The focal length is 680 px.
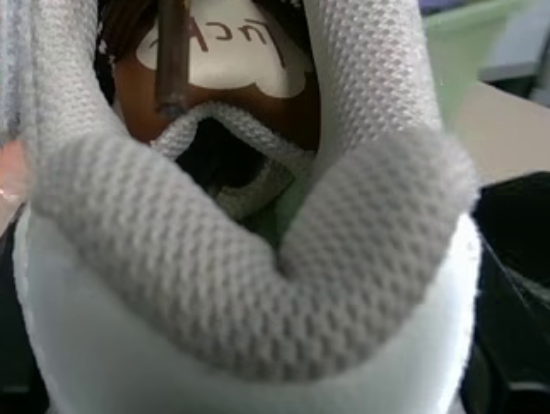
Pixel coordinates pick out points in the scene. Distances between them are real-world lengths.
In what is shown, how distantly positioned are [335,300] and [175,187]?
0.055 ft

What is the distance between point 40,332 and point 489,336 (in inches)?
1.74

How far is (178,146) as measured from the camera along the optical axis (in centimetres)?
7.7

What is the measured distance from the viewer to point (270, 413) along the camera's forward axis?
0.061m

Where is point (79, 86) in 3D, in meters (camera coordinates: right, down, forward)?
(-0.019, -0.012, 0.062)

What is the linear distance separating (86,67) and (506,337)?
0.050 meters

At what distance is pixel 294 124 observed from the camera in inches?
3.08

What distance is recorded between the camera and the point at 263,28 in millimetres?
79

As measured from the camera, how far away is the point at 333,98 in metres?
0.071

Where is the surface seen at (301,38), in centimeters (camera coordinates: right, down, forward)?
(0.3, -2.0, 8.0)

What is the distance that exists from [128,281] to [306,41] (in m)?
0.038

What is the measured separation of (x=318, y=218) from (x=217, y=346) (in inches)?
0.58

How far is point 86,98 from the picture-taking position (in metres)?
0.062

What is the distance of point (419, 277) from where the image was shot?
0.060 m

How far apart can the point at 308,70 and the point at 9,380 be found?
0.153 ft

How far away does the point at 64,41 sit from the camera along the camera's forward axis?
2.51 inches

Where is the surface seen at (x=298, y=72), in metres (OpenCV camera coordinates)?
(0.002, -0.016, 0.078)

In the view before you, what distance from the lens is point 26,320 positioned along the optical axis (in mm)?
61
